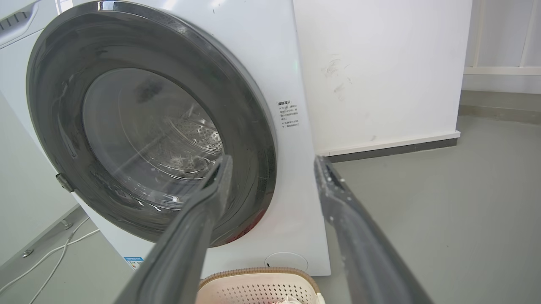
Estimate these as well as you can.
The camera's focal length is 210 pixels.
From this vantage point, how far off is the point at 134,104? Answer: Around 41 centimeters
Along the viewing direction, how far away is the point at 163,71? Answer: Around 32 centimeters
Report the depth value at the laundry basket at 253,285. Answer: Around 51 centimeters
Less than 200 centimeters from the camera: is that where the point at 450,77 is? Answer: Yes
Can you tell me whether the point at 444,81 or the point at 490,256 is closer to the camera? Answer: The point at 490,256
